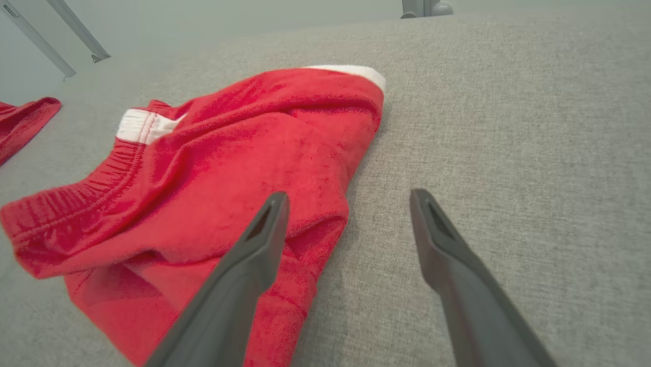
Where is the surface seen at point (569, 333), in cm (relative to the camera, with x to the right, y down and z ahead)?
(8.7, 5.3, 10.4)

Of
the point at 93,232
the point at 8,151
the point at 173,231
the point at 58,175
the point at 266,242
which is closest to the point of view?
the point at 266,242

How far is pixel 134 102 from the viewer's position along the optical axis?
12.89 inches

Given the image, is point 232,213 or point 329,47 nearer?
point 232,213

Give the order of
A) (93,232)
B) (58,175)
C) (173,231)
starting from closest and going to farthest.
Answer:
(173,231), (93,232), (58,175)

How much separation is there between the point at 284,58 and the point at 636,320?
0.30 m

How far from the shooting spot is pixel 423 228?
0.09m

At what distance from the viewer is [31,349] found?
177 mm

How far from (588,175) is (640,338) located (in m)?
0.07

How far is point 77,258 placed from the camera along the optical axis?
0.14 m

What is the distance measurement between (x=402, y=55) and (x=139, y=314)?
0.24 metres

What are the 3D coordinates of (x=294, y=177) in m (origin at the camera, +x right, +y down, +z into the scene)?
(-0.014, -0.002, 0.138)

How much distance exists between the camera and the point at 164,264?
0.12 metres

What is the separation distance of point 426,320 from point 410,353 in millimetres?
14

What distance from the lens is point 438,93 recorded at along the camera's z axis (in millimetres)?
198

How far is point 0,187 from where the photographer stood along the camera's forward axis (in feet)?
1.02

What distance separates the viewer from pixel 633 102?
15.2 cm

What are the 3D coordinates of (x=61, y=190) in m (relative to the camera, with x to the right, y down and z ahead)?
(-0.128, 0.004, 0.151)

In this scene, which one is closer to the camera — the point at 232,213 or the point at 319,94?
the point at 232,213

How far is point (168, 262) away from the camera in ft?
0.41

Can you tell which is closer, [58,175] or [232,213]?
[232,213]

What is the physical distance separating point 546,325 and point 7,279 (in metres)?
0.33

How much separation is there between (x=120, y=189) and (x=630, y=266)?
0.754ft
